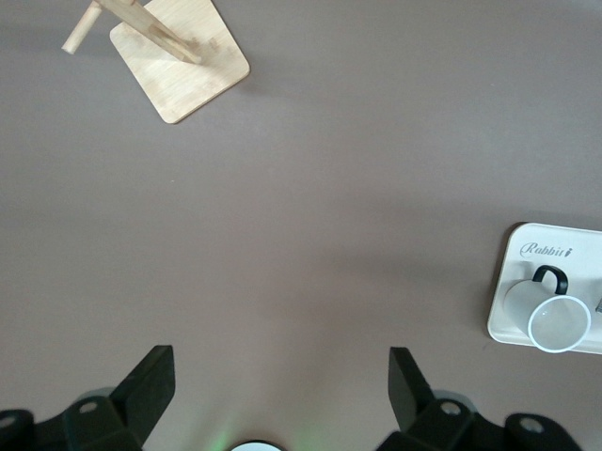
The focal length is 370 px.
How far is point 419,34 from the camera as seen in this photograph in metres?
0.55

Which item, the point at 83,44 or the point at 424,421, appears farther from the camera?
the point at 83,44

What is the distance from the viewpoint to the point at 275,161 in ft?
1.95

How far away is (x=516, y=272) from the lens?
62.9cm

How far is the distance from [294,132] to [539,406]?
683 mm

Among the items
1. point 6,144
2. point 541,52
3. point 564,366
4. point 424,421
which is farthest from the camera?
point 564,366

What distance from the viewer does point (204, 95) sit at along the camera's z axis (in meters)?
0.57

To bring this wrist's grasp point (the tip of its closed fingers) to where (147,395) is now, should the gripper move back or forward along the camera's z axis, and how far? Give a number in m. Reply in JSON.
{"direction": "back", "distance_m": 0.038}

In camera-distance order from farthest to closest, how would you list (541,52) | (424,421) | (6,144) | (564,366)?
1. (564,366)
2. (6,144)
3. (541,52)
4. (424,421)

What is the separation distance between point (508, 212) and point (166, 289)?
60.5cm

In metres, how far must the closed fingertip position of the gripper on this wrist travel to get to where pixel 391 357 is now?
0.05

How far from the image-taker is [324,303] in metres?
0.65

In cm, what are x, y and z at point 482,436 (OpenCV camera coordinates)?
(4.9, 5.7, 10.0)

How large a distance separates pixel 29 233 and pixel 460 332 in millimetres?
779

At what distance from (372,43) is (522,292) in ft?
1.54

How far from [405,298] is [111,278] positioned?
1.711ft

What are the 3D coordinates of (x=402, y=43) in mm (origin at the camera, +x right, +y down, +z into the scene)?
(151, -285, 556)

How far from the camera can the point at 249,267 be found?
63.4 cm

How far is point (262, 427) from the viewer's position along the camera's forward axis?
0.70m

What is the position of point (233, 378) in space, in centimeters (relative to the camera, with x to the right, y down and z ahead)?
(-13.2, 27.9, 68.0)

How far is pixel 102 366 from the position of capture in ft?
2.22

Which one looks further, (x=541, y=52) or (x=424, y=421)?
(x=541, y=52)

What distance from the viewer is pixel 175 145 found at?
592mm

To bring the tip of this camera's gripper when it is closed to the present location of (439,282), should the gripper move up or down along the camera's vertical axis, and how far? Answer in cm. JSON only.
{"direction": "down", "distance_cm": 3.0}

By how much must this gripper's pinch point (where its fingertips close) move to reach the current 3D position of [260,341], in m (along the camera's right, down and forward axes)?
(-0.070, 0.142, 0.499)

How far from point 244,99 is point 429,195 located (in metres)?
0.34

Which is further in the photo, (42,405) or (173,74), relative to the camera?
(42,405)
